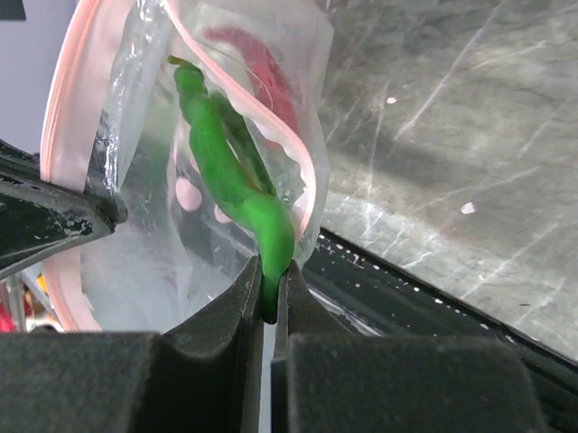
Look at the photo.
**Need to know if the spot at pixel (x=109, y=58) is further from the camera than the spot at pixel (x=519, y=139).
a. Yes
b. No**
b. No

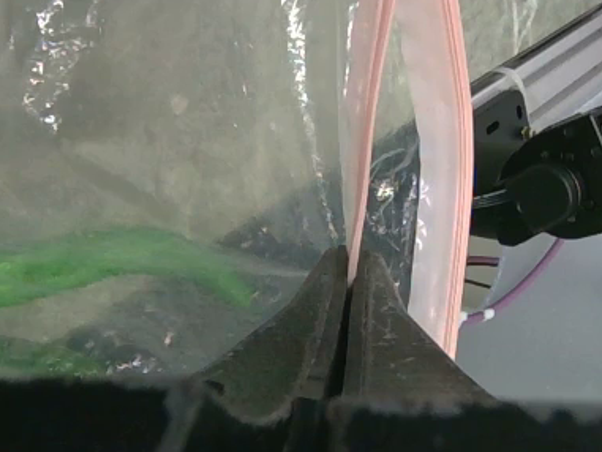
**Need to know if the spot at pixel (x=588, y=312) is further from the camera than the spot at pixel (x=278, y=348).
a. Yes
b. No**
a. Yes

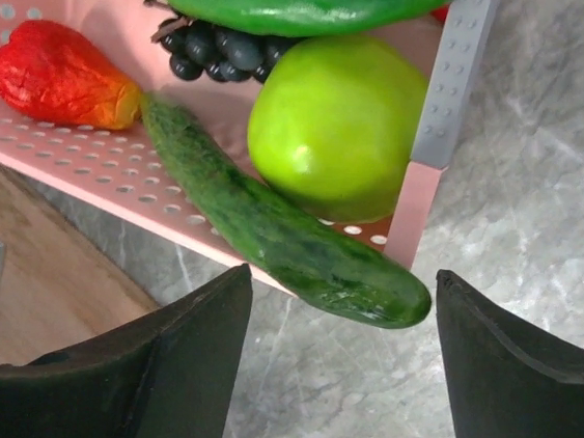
**Need to know if the spot at pixel (x=423, y=169) is further from the camera than the spot at pixel (x=305, y=86).
a. Yes
b. No**
b. No

